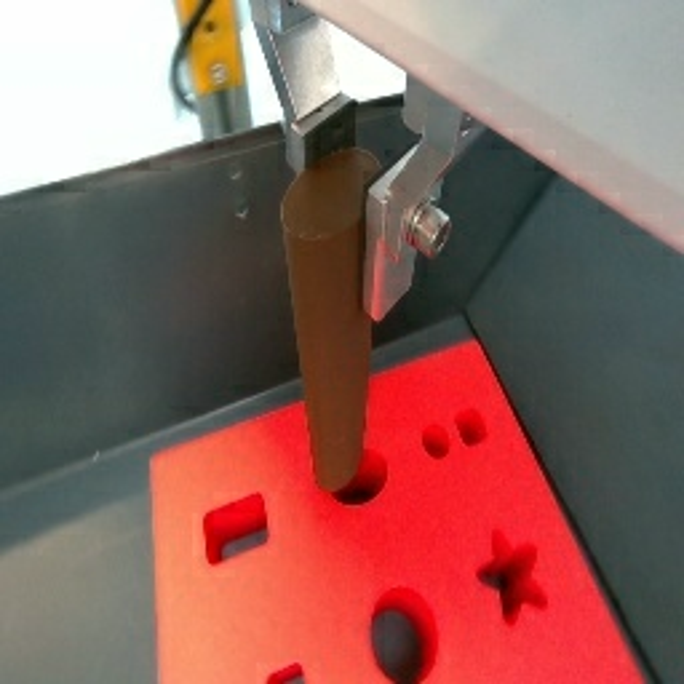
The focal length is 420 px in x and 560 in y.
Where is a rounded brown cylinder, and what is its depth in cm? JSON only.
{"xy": [324, 209], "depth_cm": 12.7}
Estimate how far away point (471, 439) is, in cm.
28.1
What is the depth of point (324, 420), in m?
0.192
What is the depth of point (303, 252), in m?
0.128
